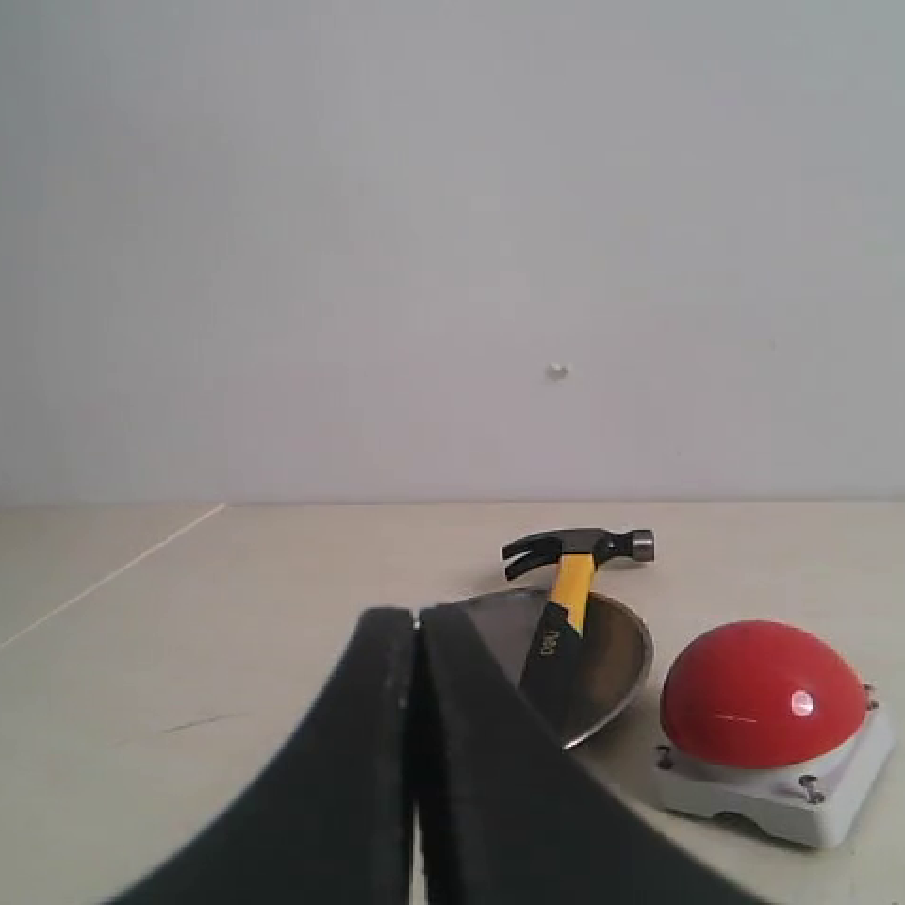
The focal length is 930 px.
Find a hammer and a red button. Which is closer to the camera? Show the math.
Hammer: at (579, 551), depth ≈ 67.7 cm
Red button: at (758, 696), depth ≈ 42.1 cm
Comparison: 42.1 < 67.7
Closer to the camera: red button
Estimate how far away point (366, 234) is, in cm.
83.9
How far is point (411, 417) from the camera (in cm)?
90.8
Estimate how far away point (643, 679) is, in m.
0.529
